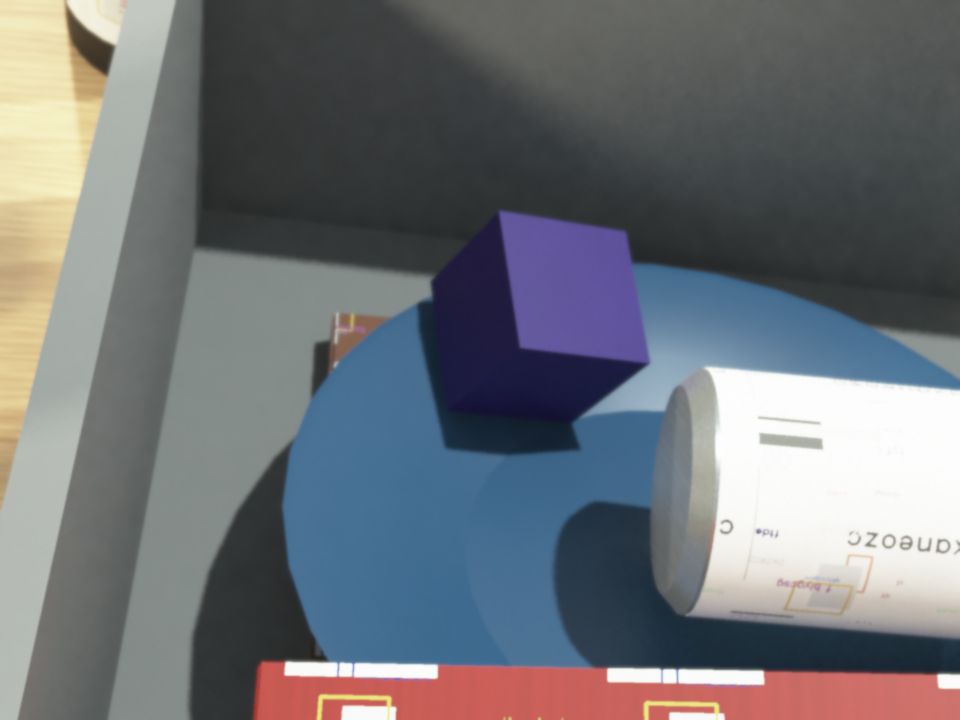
(1) 0.9 meters: is the block at <537, 319> farther than that from the camera? Format: JSON
Solution: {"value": false}
(2) Tell me the distance from the camera to pixel <649, 447>. (Unit: metres) Format: JSON
Solution: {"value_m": 0.416}
(3) the depth at pixel <622, 183> (metres)? Format: JSON
Solution: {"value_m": 0.455}
